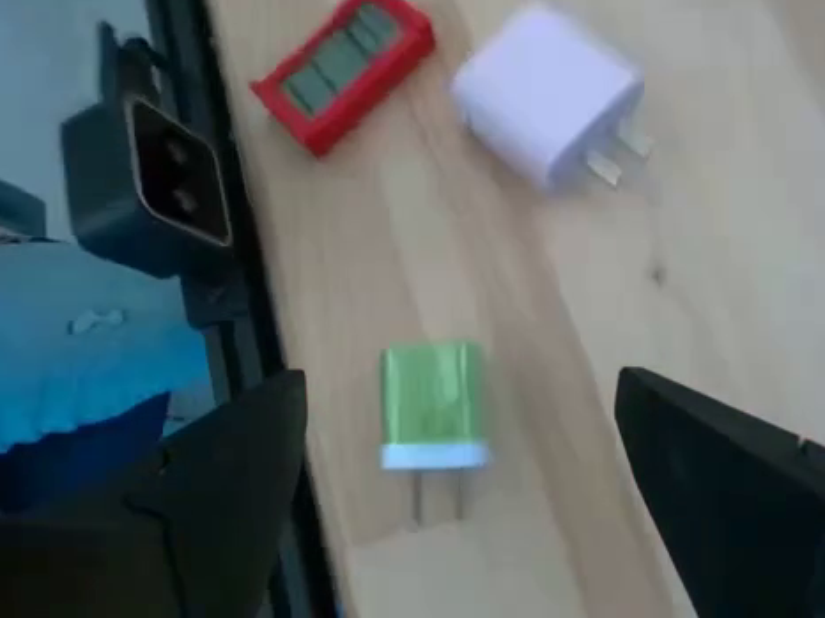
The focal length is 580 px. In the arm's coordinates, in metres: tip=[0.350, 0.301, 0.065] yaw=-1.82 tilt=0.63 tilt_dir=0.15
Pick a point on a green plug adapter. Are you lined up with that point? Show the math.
Green plug adapter: pixel (431, 402)
Spot straight below the gripper: (514, 404)
Error right in the picture ≈ -0.020 m
Error up in the picture ≈ -0.001 m
Picture right, in the arm's axes = (cos(yaw), sin(yaw)) = (cos(-1.82), sin(-1.82)) = (-0.247, -0.969)
Picture up, in the arm's axes = (-sin(yaw), cos(yaw)) = (0.969, -0.247)
Move = error right × picture right + error up × picture up = -0.020 × (-0.247, -0.969) + (-0.001) × (0.969, -0.247) = (0.004, 0.020) m
New position = tip + move = (0.350, 0.301) + (0.004, 0.020) = (0.354, 0.321) m
Length of the move = √(0.004² + 0.020²) = 0.02040 m
Lined up (within 0.02 m)? 0.02040 ≥ 0.02, so no
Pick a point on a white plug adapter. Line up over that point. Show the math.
White plug adapter: pixel (546, 91)
Spot straight below the gripper: (514, 404)
Error right in the picture ≈ 0.015 m
Error up in the picture ≈ 0.091 m
Picture right, in the arm's axes = (cos(yaw), sin(yaw)) = (cos(-1.82), sin(-1.82)) = (-0.247, -0.969)
Picture up, in the arm's axes = (-sin(yaw), cos(yaw)) = (0.969, -0.247)
Move = error right × picture right + error up × picture up = 0.015 × (-0.247, -0.969) + 0.091 × (0.969, -0.247) = (0.084, -0.037) m
New position = tip + move = (0.350, 0.301) + (0.084, -0.037) = (0.434, 0.264) m
Length of the move = √(0.084² + (-0.037)²) = 0.092 m
Lined up already (within 0.02 m)? 0.092 ≥ 0.02, so no
